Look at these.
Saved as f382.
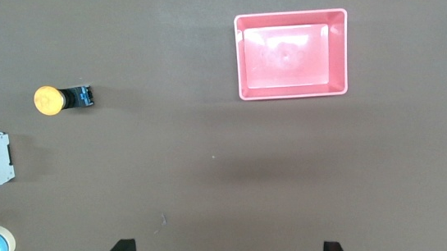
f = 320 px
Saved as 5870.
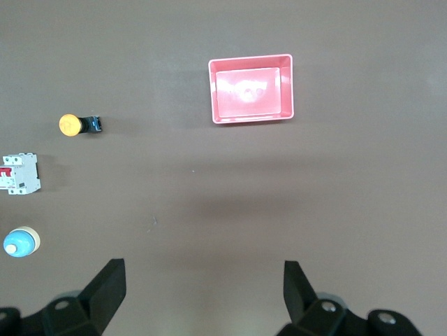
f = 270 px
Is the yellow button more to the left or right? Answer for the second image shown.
left

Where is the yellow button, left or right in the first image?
left

